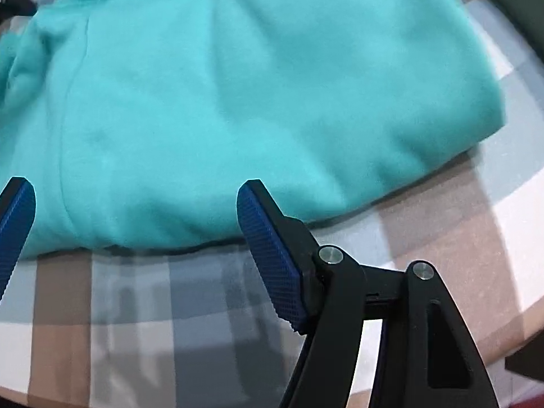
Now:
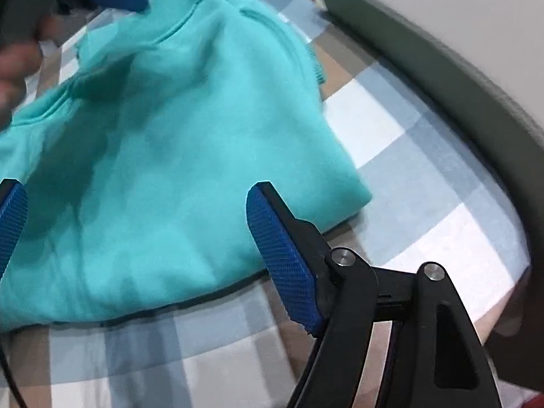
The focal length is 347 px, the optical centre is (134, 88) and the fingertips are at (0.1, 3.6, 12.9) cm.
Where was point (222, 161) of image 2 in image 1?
[356, 63]
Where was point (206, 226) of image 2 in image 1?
[336, 137]
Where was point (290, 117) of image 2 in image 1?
[442, 20]
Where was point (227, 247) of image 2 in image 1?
[364, 162]
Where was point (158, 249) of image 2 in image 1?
[269, 162]
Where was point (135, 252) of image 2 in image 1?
[236, 164]
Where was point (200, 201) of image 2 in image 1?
[326, 107]
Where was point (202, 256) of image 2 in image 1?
[329, 172]
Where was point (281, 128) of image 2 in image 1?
[430, 32]
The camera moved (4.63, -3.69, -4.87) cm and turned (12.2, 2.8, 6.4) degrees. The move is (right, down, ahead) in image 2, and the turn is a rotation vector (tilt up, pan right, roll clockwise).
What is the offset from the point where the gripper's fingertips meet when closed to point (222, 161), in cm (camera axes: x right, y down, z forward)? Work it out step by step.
In image 1: (356, 63)
Lens distortion: too large to triangulate
Depth ≈ 19.1 cm
Right of the camera ≈ 5.0 cm
Down from the camera ≈ 4.2 cm
Offset = (right, down, depth) − fingertips = (5.0, 4.2, 19.1) − (0.1, 3.6, 12.9) = (4.9, 0.6, 6.2) cm
Would closing now pinch that exact spot? no
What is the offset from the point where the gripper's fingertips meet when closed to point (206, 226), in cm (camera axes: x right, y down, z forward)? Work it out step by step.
In image 1: (336, 137)
Lens distortion: too large to triangulate
Depth ≈ 17.8 cm
Right of the camera ≈ 3.9 cm
Down from the camera ≈ 7.6 cm
Offset = (right, down, depth) − fingertips = (3.9, 7.6, 17.8) − (0.1, 3.6, 12.9) = (3.8, 4.0, 4.9) cm
Would closing now pinch that exact spot? no
